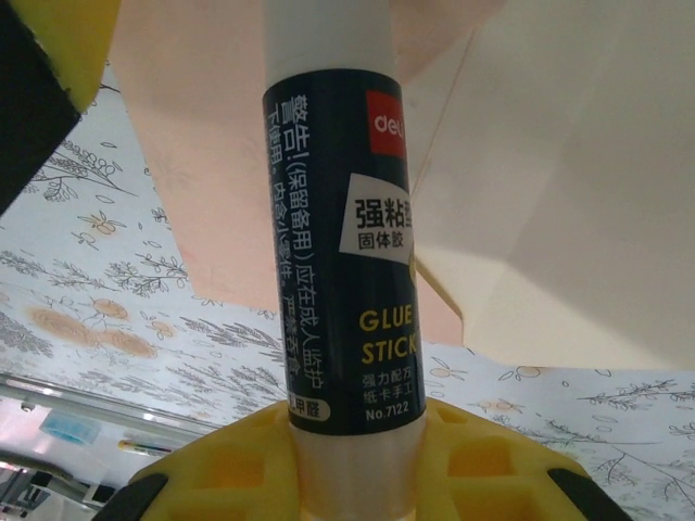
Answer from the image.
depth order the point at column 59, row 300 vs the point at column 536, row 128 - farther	The point at column 59, row 300
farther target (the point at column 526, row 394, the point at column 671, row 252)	The point at column 526, row 394
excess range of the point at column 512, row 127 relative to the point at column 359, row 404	1.1 in
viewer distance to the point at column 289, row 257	2.7 in
